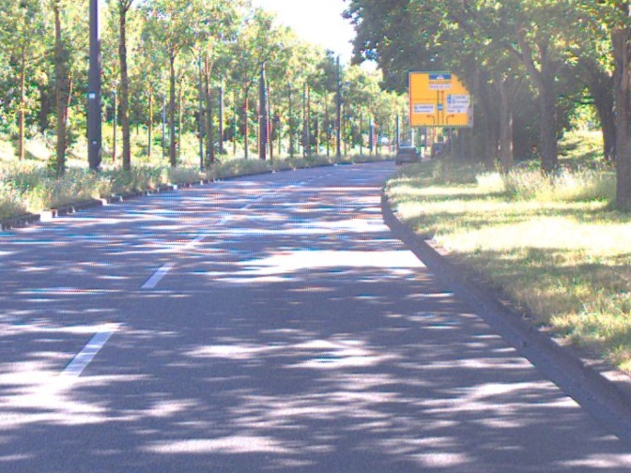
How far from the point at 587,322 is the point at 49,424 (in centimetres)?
462

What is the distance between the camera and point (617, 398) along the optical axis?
889 centimetres

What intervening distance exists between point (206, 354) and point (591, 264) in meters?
6.30

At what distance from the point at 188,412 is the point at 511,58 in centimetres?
3406

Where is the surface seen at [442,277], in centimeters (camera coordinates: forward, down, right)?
(1676, 42, 140)

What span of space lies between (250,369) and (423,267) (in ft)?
26.8

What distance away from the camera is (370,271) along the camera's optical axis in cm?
1725

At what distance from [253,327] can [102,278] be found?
4407mm

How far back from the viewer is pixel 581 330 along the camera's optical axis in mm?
10649

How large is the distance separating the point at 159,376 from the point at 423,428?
7.30ft

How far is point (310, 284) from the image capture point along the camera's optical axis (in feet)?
51.4

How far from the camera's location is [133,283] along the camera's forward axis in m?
15.7

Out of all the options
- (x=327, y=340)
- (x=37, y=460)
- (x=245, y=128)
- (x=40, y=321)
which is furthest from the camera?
(x=245, y=128)

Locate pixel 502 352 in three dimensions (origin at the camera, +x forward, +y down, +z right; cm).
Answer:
(1090, 78, 133)

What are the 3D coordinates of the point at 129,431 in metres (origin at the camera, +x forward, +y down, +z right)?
(7.99, 0.97, -0.98)

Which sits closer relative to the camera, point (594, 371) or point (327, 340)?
point (594, 371)

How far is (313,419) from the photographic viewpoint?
8.42 metres

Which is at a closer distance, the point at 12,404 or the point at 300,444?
the point at 300,444

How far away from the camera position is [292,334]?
11.8 meters

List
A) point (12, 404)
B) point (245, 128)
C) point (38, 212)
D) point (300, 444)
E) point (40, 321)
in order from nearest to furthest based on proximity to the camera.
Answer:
point (300, 444)
point (12, 404)
point (40, 321)
point (38, 212)
point (245, 128)

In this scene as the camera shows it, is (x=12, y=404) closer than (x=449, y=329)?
Yes

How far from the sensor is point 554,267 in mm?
15254

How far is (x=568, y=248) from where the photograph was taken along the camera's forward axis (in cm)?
1835
